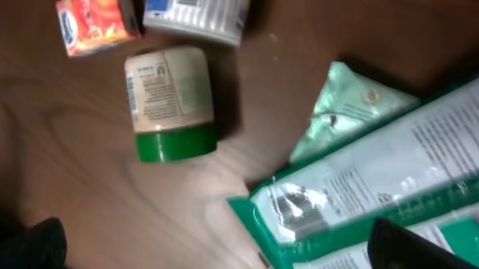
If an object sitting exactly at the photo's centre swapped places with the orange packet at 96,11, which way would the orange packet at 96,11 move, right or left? right
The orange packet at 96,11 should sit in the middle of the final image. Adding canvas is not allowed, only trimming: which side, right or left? right
